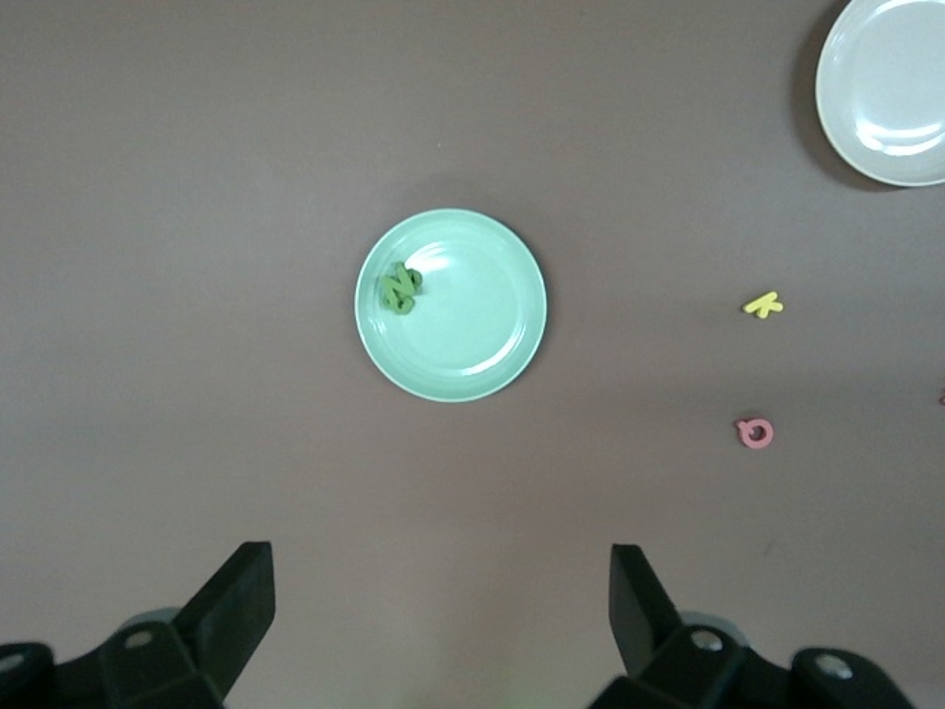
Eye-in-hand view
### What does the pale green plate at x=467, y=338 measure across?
About 19.8 cm across.

